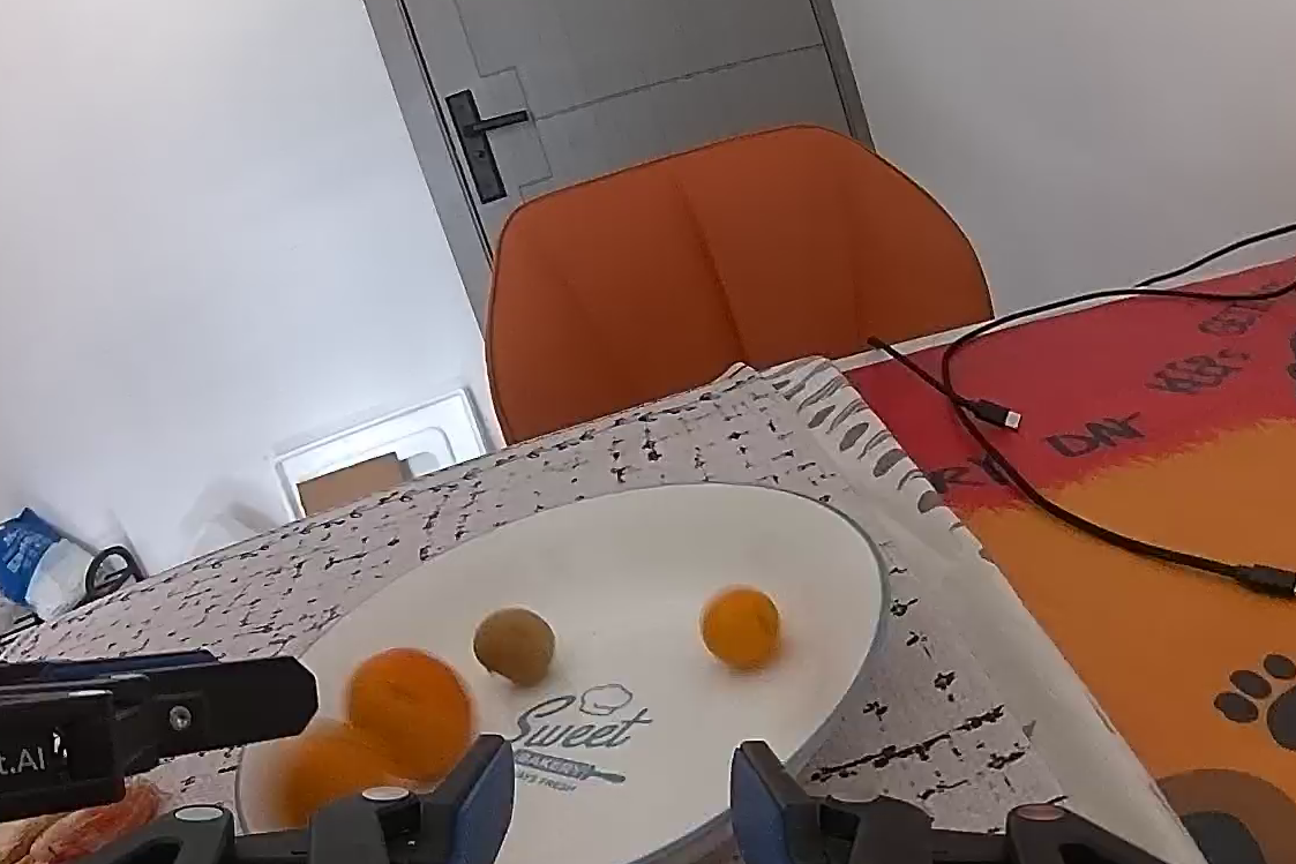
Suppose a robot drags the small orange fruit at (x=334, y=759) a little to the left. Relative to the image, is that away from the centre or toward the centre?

away from the centre

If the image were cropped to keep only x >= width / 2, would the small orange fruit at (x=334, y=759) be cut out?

yes

